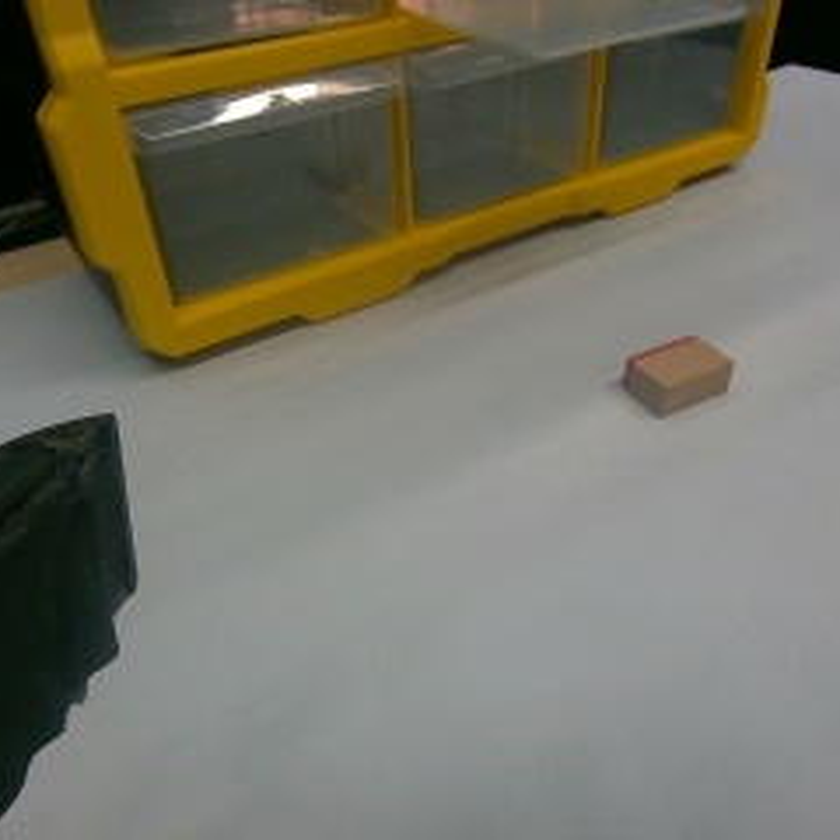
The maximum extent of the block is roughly 0.042 m.
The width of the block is 0.027 m.
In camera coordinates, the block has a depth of 0.293 m.
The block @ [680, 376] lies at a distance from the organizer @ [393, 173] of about 0.160 m.
